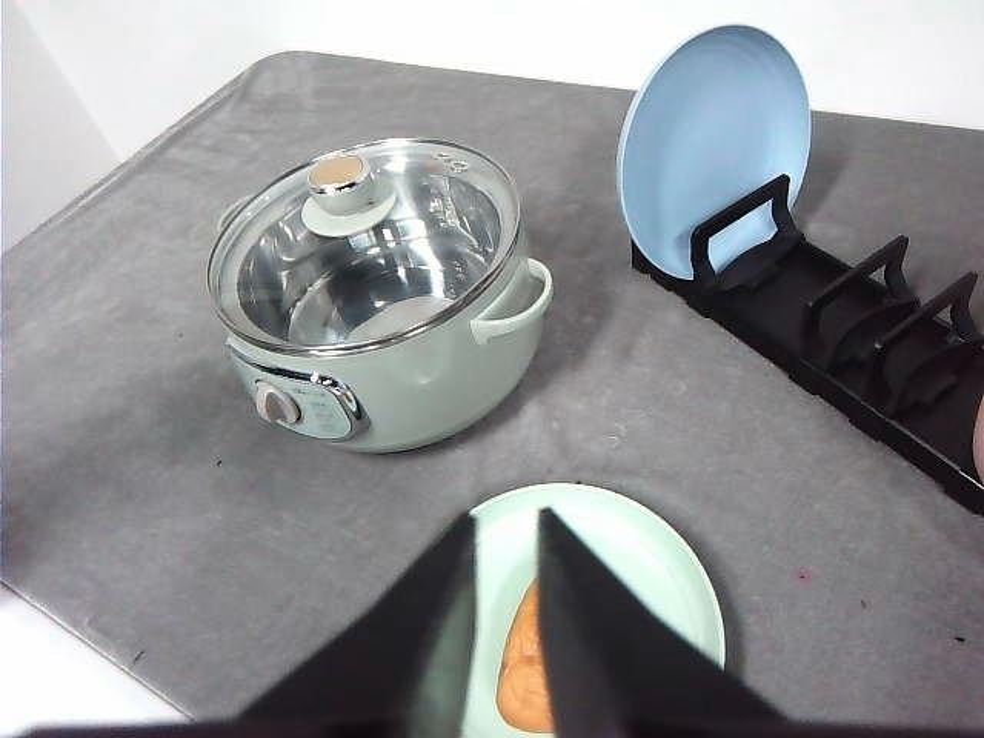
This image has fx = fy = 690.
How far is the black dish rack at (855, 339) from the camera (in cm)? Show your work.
True span ~ 13.2 cm
Opposite edges: (802, 385), (908, 240)
Span in the image = sqrt((908 - 802)**2 + (385 - 240)**2) = 180 px
Distance = focal length * true span / span in the image = 690 * 13.2 / 180 = 50.6 cm
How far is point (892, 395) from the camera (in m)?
0.49
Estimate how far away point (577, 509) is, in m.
0.49
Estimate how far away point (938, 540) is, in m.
0.45
